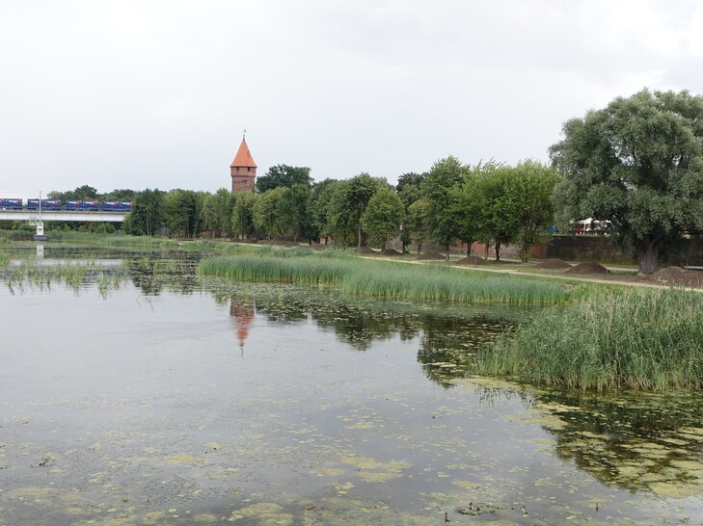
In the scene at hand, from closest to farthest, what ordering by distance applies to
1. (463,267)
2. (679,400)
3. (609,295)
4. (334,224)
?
1. (679,400)
2. (609,295)
3. (463,267)
4. (334,224)

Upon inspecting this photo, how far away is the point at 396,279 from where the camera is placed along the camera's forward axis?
102ft

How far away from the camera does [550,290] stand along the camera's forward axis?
1106 inches

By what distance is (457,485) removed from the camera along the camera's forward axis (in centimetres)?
860

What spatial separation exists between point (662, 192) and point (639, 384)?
27.0 meters

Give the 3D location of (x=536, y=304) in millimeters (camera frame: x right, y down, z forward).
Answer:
(6780, 1538, 27611)

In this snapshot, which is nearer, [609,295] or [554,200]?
[609,295]

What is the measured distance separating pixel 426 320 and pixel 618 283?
13345 mm

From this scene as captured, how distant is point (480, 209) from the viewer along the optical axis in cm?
4797

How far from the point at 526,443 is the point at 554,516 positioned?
2621 millimetres

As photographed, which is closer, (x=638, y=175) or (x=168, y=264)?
(x=638, y=175)

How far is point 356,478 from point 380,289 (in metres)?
22.5

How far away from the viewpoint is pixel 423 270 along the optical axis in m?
37.6

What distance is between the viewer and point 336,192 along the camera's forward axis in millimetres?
66143

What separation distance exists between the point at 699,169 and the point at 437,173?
19.9 m

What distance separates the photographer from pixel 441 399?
1302 cm

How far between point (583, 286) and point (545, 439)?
67.1ft

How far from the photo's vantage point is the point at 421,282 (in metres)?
30.2

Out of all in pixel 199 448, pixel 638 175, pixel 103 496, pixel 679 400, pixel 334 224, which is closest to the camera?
pixel 103 496

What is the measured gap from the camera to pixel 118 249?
2940 inches

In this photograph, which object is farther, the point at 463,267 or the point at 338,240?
the point at 338,240

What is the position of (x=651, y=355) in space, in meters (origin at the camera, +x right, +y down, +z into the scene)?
(5.67, 1.76, 14.28)

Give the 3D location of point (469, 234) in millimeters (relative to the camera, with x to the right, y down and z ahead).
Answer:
(7817, -1885, 50084)
